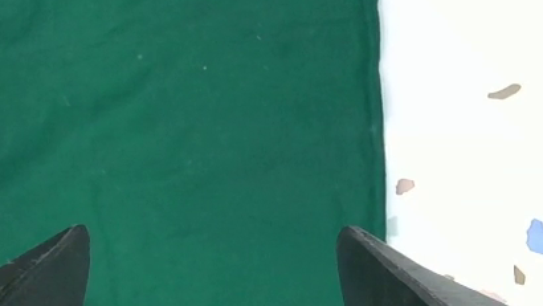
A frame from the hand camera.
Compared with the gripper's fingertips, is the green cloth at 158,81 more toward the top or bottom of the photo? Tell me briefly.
The green cloth at 158,81 is closer to the top edge than the gripper's fingertips.
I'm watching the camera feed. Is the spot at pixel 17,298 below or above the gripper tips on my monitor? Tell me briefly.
In the photo, the spot at pixel 17,298 is below the gripper tips.
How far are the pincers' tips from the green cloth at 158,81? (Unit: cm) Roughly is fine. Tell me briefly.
Around 17 cm, I'd say.
